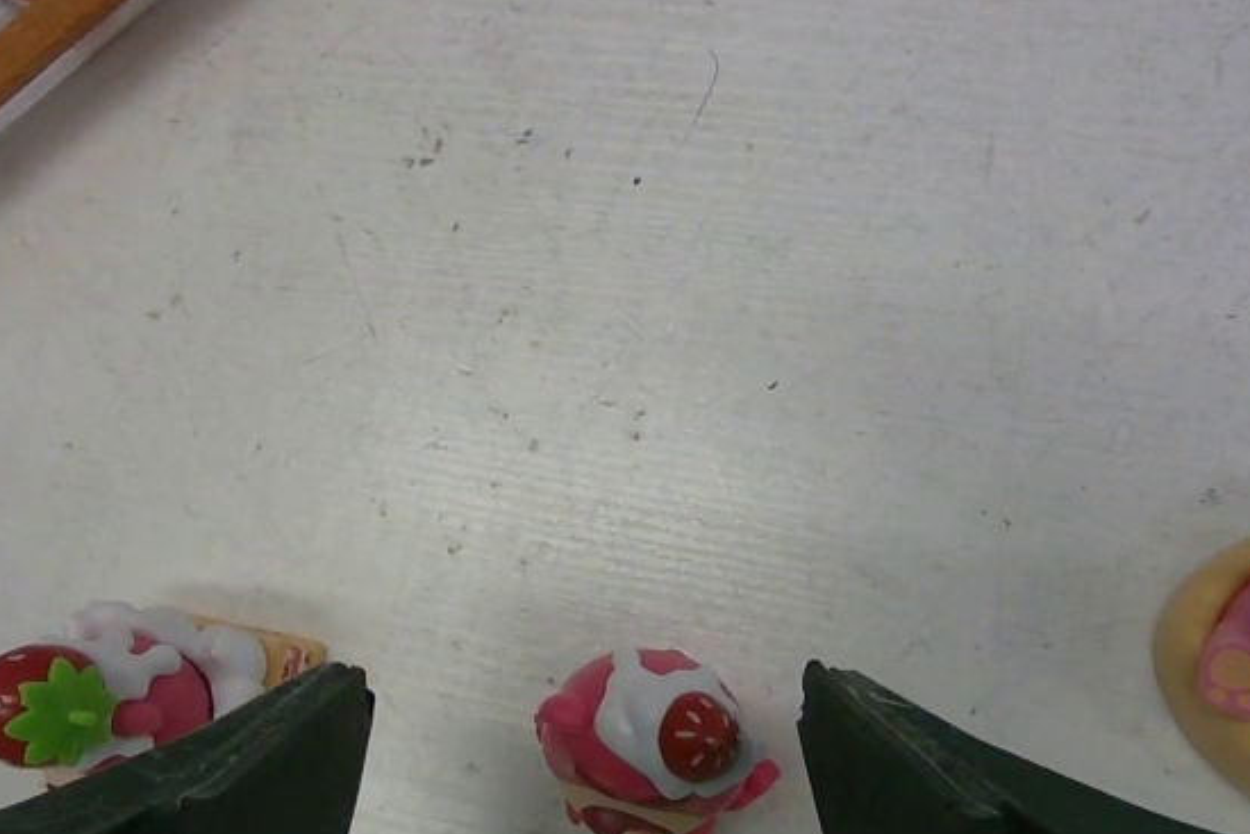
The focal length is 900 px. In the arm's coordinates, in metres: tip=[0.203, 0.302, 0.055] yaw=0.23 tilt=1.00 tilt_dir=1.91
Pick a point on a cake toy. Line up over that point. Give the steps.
Cake toy: at (651, 755)
Spot straight below the gripper: (611, 650)
Offset right in the picture ≈ 0.014 m
Offset up in the picture ≈ -0.016 m
Picture right, in the arm's axes = (cos(yaw), sin(yaw)) = (cos(0.23), sin(0.23)) = (0.974, 0.228)
Picture up, in the arm's axes = (-sin(yaw), cos(yaw)) = (-0.228, 0.974)
Move = offset right × picture right + offset up × picture up = 0.014 × (0.974, 0.228) + (-0.016) × (-0.228, 0.974) = (0.017, -0.012) m
New position = tip + move = (0.203, 0.302) + (0.017, -0.012) = (0.220, 0.290) m
Length of the move = √(0.017² + (-0.012)²) = 0.021 m
Lined up already (within 0.02 m)? 0.021 ≥ 0.02, so no
